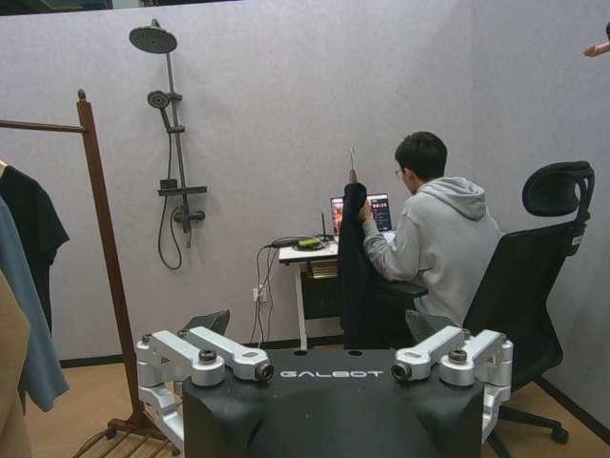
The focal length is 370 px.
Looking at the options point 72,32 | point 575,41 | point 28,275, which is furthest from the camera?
point 72,32

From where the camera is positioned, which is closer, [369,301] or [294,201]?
[369,301]

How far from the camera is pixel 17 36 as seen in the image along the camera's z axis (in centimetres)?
218.2

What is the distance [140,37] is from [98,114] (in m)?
0.647

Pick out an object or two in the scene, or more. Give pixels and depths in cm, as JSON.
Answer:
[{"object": "black garment", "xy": [354, 258], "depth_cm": 139.5}]

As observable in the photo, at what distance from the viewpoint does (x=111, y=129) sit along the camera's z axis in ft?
7.469

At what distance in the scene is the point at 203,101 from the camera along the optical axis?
2270 millimetres

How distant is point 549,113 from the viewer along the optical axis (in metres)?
1.675

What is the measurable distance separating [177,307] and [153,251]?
402mm

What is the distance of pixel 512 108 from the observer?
1.932 metres

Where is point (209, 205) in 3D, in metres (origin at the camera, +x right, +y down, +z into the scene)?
(-0.582, -0.167, 2.369)

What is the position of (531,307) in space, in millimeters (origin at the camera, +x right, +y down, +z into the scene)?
(865, 285, 1399)

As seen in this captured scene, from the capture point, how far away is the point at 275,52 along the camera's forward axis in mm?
2240

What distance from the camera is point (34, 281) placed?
1098 mm

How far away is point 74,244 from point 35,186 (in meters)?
1.487

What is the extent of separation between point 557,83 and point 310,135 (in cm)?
127.3

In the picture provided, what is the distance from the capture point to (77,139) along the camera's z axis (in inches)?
88.05

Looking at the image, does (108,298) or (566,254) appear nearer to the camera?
(566,254)
